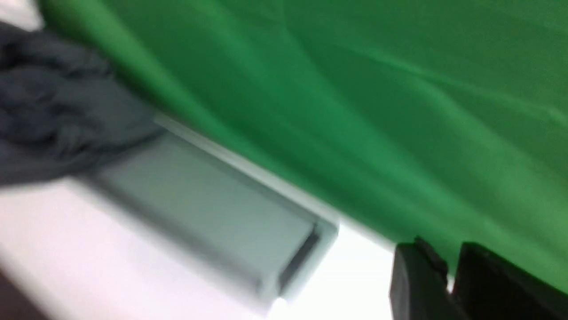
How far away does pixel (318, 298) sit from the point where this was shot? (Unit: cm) It's roughly 32.8 centimetres from the lens.
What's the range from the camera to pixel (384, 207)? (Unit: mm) Its depth is about 373 millimetres.
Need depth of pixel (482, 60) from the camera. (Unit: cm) Roughly 24.7 centimetres from the viewpoint.
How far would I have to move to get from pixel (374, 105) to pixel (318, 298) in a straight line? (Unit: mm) roughly 161 millimetres
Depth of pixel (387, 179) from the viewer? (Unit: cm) 35.4 centimetres.
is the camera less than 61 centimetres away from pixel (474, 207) Yes
